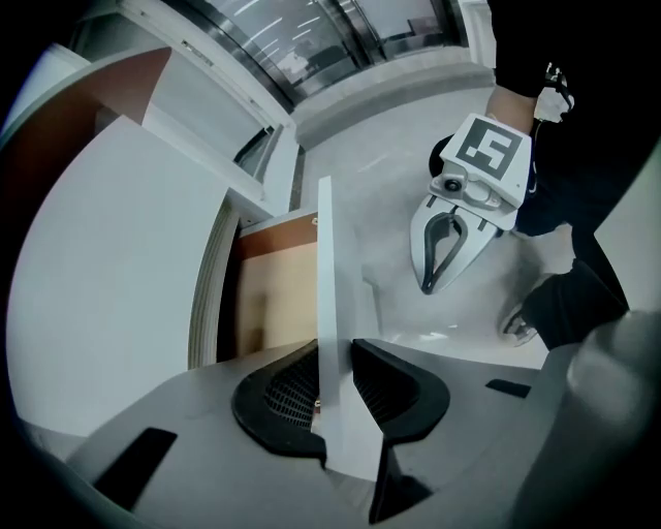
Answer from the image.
Going by depth from the camera, is the thin white panel near 327,279 the nearer one relative to pixel 290,169? Answer yes or no. Answer "not visible" if you can't see it. -> yes
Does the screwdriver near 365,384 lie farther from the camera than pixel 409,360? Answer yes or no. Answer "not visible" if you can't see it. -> not visible
